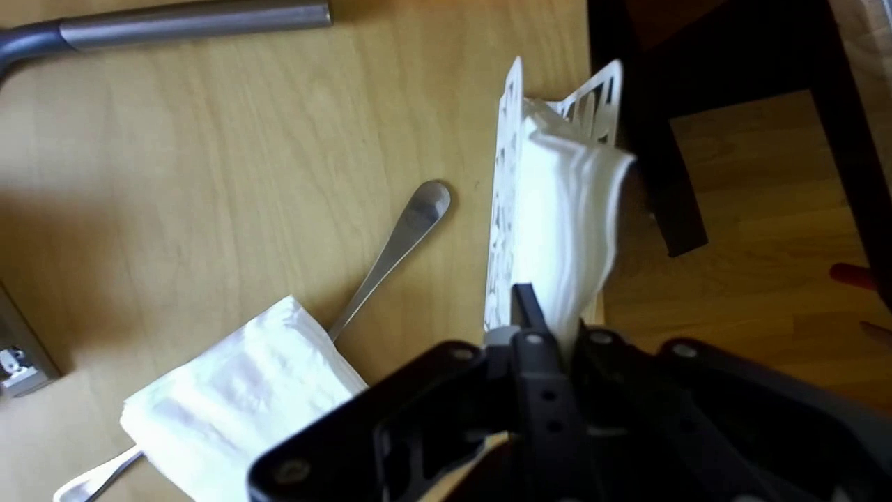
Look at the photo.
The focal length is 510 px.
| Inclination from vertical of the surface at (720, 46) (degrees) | 1 |
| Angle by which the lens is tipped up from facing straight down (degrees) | 11 |
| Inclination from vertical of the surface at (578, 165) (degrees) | 66 |
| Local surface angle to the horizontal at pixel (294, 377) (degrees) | 12 |
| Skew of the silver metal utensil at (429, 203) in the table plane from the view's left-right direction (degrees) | 52 |
